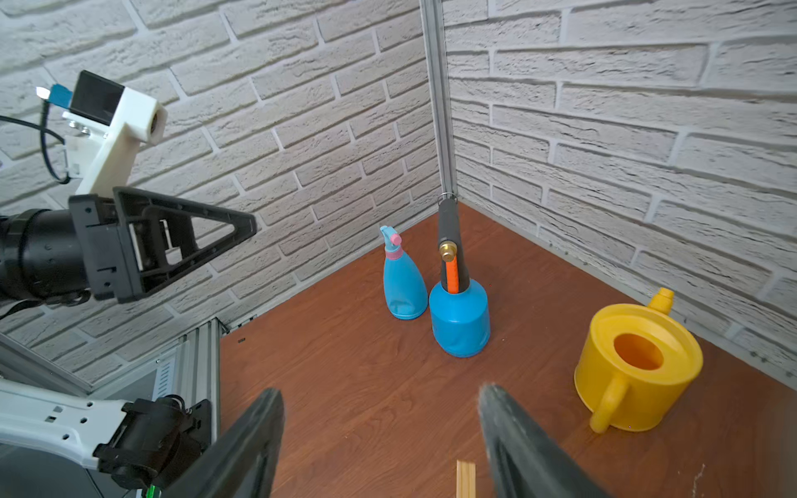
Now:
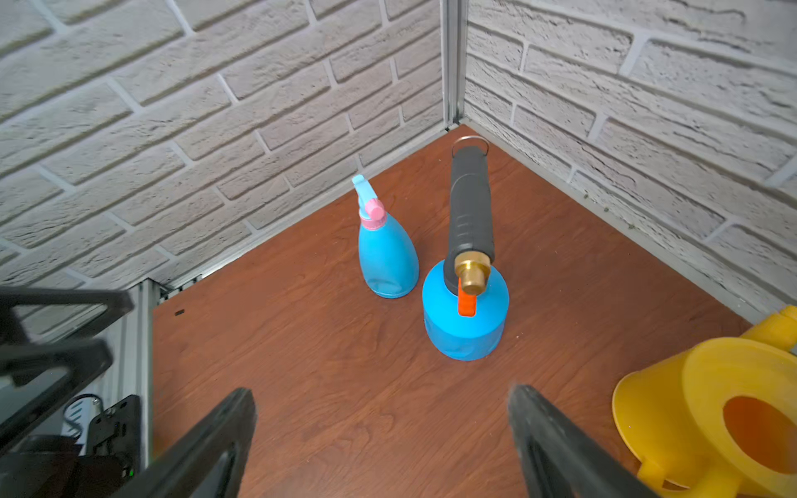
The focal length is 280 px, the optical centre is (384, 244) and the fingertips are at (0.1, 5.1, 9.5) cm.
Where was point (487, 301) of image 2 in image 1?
[471, 298]
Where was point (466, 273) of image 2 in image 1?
[445, 250]
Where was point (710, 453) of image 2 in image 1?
[610, 370]
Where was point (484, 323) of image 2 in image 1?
[471, 312]
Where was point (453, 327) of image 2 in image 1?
[451, 317]
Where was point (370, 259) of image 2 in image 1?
[392, 283]
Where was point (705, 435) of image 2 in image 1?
[604, 358]
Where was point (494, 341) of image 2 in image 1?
[482, 335]
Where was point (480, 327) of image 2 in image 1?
[468, 315]
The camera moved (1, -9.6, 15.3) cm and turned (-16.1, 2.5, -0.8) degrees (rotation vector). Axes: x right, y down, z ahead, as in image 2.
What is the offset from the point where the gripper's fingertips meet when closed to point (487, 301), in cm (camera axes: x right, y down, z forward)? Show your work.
In image 1: (471, 298)
Lens distortion: small
Corrected for the turn = (471, 298) rotated by (16.1, -2.5, 0.8) degrees = (456, 220)
Parallax in y = 220 - 301 = -81 px
Pixels from centre = 220 - 244 = -24 px
Depth = (focal length * move down - pixels from centre * move ahead) / parallax = (280 * (-9.6) - (-24) * 15.3) / (-81) = (-2688 - (-367.2)) / (-81) = -2320.8 / (-81) = 28.7 cm
Right of the camera ~ 10.5 cm
Down from the camera ~ 5.4 cm
From the fingertips = (right, down, depth) - fingertips = (10.5, 5.4, 28.7) - (0.1, 5.1, 9.5) = (10.4, 0.3, 19.2) cm
Would the fingertips close on that exact spot? no
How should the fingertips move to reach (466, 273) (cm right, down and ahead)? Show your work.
In image 1: (445, 250)
Lens distortion: small
Corrected for the turn = (445, 250) rotated by (16.1, -2.5, 0.8) degrees = (435, 171)
Parallax in y = 171 - 273 = -102 px
Pixels from centre = 171 - 244 = -73 px
Depth = (focal length * move down - pixels from centre * move ahead) / parallax = (280 * (-9.6) - (-73) * 15.3) / (-102) = (-2688 - (-1116.9)) / (-102) = -1571.1 / (-102) = 15.4 cm
Right of the camera = (x - centre x) * depth / focal length = (466 - 384) * 15.4 / 280 = 4.5 cm
Down from the camera = (y - centre y) * depth / focal length = (273 - 244) * 15.4 / 280 = 1.6 cm
From the fingertips = (right, down, depth) - fingertips = (4.5, 1.6, 15.4) - (0.1, 5.1, 9.5) = (4.4, -3.5, 5.9) cm
Would the fingertips close on that exact spot? no
